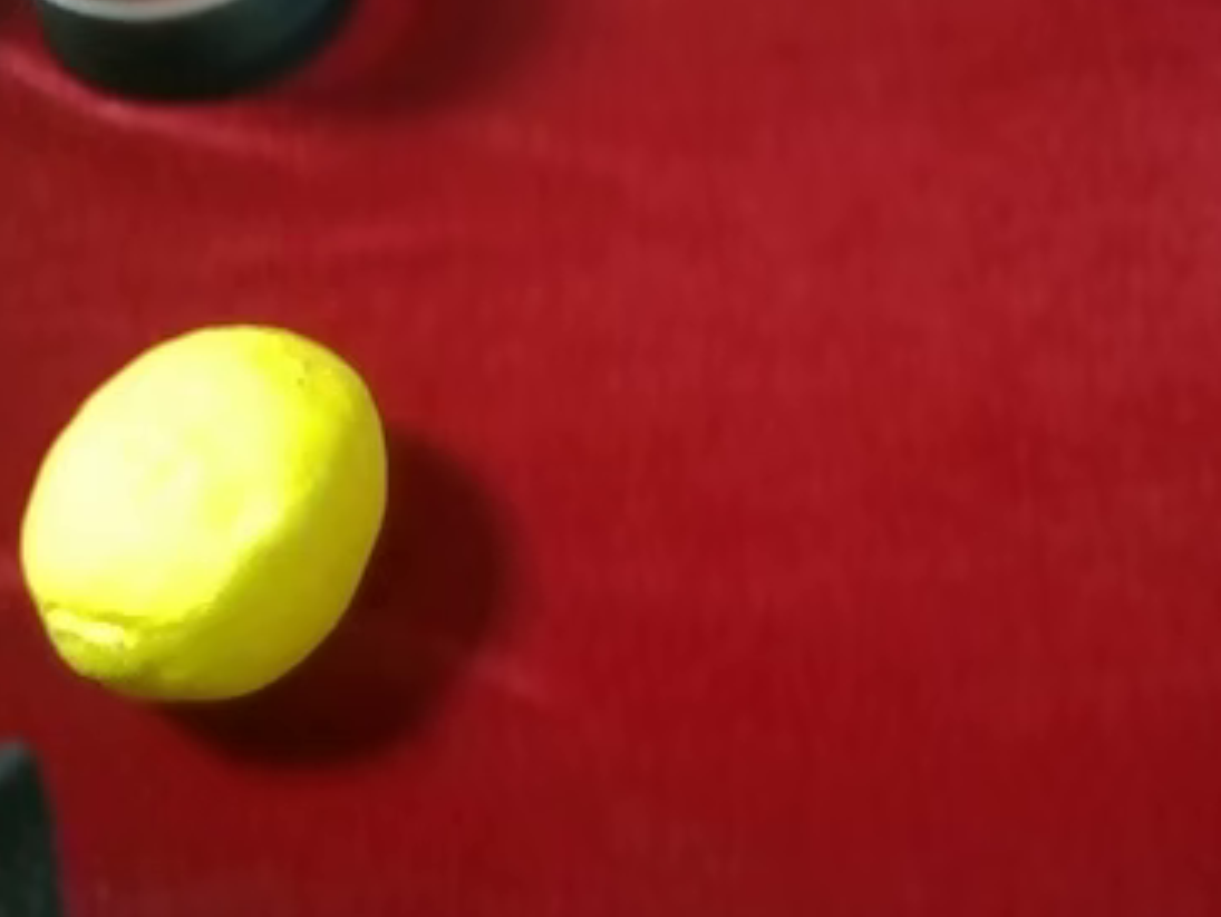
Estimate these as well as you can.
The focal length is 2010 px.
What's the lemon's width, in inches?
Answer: 2.5
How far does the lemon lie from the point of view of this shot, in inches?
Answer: 14.9
